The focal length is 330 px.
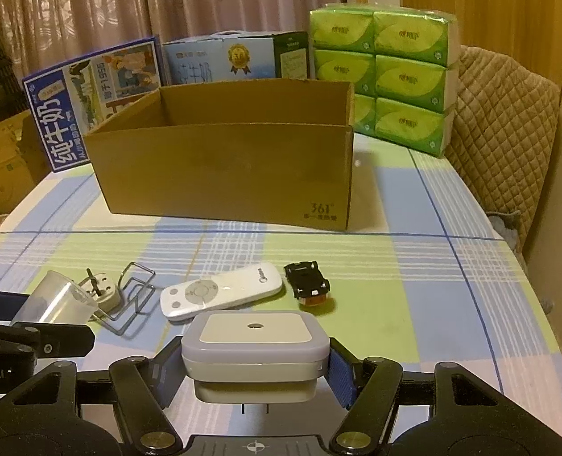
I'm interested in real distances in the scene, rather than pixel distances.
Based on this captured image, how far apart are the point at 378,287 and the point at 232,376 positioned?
230mm

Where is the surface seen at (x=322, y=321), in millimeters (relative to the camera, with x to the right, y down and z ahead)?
(37, 80, 281)

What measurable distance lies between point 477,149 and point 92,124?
32.66 inches

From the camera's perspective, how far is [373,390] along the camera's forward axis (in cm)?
7.4

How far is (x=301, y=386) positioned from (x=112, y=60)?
2.001 feet

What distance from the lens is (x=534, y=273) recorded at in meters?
0.788

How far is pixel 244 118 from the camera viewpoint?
533 millimetres

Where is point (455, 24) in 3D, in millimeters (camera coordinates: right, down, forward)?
(288, -339, 416)

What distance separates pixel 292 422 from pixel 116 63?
60.9cm

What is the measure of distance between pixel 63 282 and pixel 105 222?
0.296m

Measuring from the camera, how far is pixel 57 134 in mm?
537

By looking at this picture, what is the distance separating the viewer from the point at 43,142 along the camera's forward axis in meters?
0.533

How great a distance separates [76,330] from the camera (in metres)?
0.146

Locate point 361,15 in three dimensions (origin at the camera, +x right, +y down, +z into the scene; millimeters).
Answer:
(142, -367, 476)

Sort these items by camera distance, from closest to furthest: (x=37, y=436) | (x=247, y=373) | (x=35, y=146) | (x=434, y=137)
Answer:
(x=37, y=436) < (x=247, y=373) < (x=434, y=137) < (x=35, y=146)

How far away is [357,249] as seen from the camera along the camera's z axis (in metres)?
0.358

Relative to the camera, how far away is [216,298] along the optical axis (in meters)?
0.290

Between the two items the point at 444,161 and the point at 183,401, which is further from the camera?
the point at 444,161

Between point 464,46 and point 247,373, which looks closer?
point 247,373

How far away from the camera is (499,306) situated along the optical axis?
0.908 feet

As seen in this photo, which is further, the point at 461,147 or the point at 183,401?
the point at 461,147

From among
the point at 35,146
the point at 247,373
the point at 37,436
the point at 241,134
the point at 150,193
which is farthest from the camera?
the point at 35,146

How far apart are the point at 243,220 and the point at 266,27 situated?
124.2 cm
